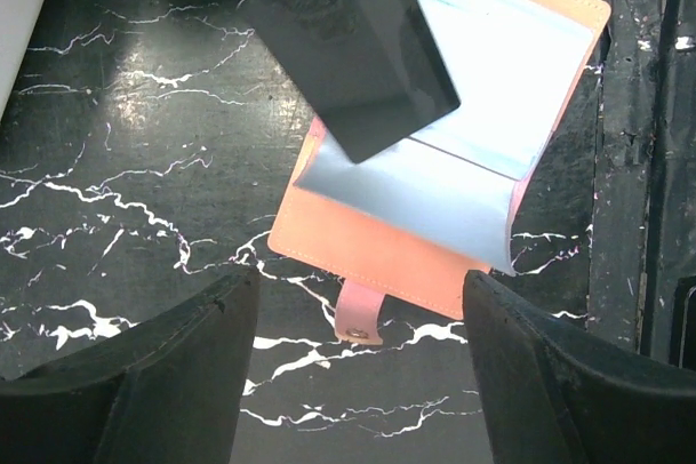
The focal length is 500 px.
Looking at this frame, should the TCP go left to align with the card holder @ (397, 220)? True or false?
False
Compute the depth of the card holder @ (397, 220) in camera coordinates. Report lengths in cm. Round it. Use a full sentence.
The camera's distance to the card holder @ (397, 220) comes out to 23 cm.
